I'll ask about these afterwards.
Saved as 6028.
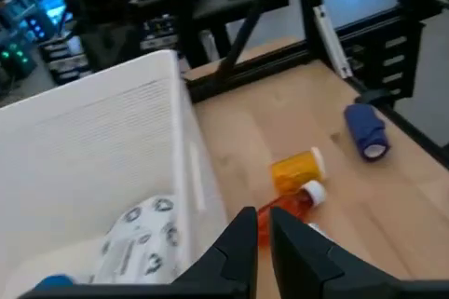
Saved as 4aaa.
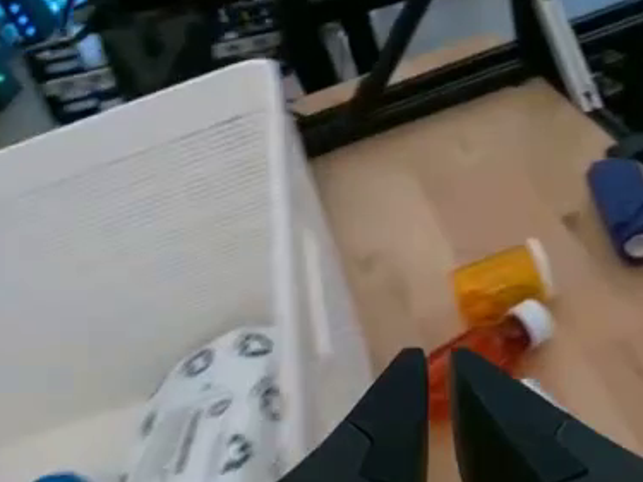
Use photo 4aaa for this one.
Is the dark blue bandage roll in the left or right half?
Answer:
Right
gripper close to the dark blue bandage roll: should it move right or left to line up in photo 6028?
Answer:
Right
